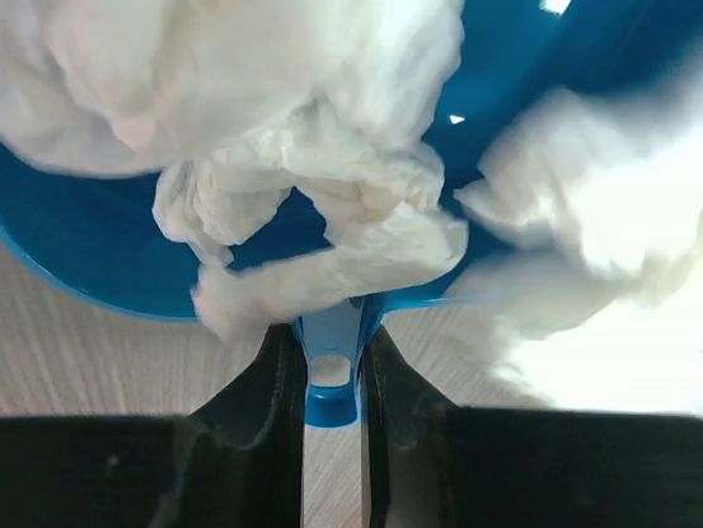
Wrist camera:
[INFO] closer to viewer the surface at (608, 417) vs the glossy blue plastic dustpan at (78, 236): the surface at (608, 417)
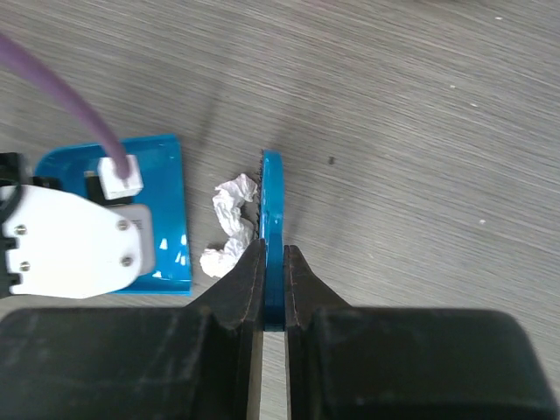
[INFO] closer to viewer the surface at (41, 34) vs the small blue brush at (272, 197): the small blue brush at (272, 197)
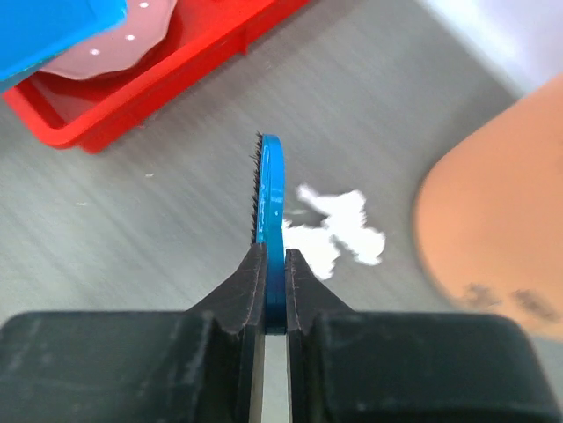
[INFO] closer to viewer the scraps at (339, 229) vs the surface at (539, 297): the surface at (539, 297)
